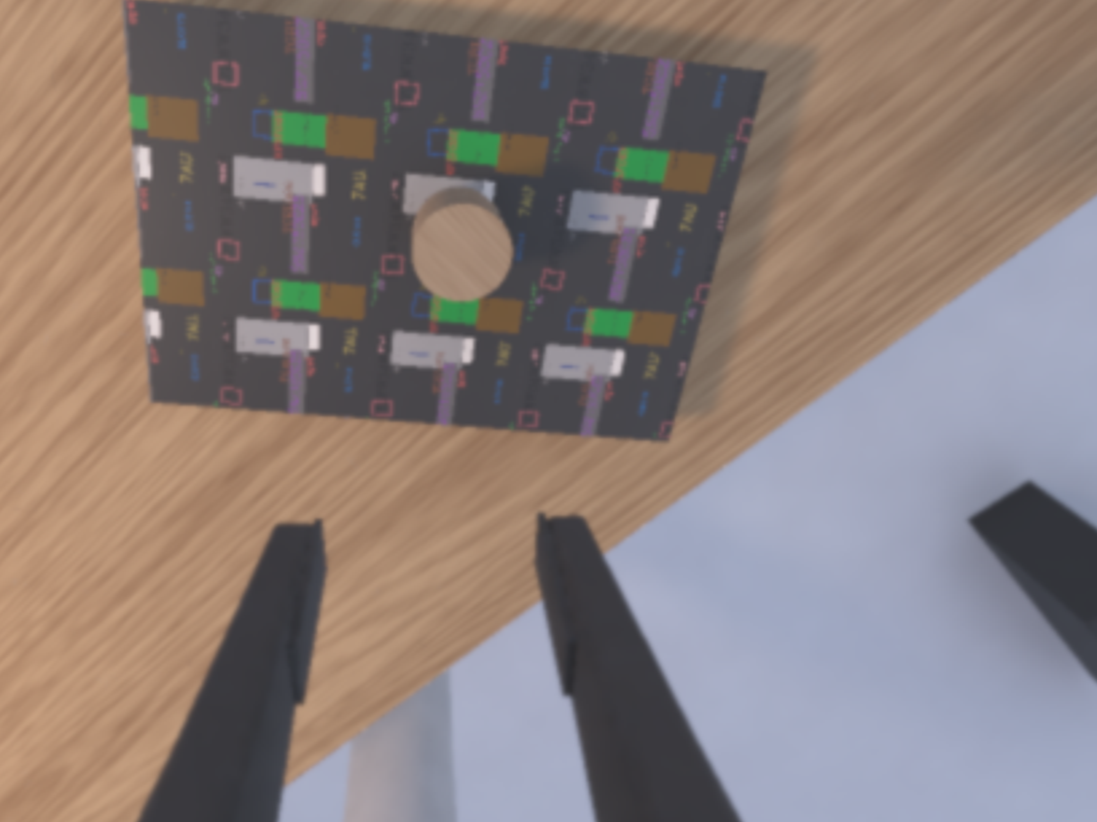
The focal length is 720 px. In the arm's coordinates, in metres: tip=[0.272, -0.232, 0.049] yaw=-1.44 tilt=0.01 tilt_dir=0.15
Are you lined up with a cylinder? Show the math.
Cylinder: pixel (461, 245)
Spot straight below the gripper: (425, 284)
Gap right in the picture ≈ 0.011 m
Gap up in the picture ≈ 0.020 m
Picture right, in the arm's axes = (cos(yaw), sin(yaw)) = (cos(-1.44), sin(-1.44)) = (0.130, -0.991)
Picture up, in the arm's axes = (-sin(yaw), cos(yaw)) = (0.991, 0.130)
Move = gap right · picture right + gap up · picture up = 0.011 · (0.130, -0.991) + 0.020 · (0.991, 0.130) = (0.021, -0.008) m
New position = tip + move = (0.272, -0.232) + (0.021, -0.008) = (0.293, -0.240) m
Length of the move = √(0.021² + (-0.008)²) = 0.022 m
Lined up (within 0.02 m)? 0.022 ≥ 0.02, so no
